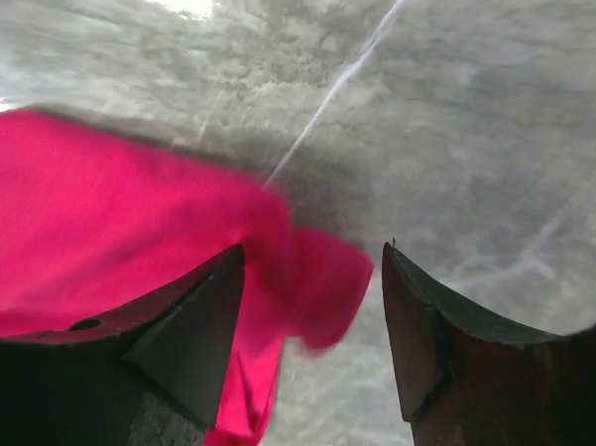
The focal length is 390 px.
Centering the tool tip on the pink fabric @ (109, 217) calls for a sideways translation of 77 mm left.
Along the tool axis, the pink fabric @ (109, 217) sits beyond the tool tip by 10 mm.
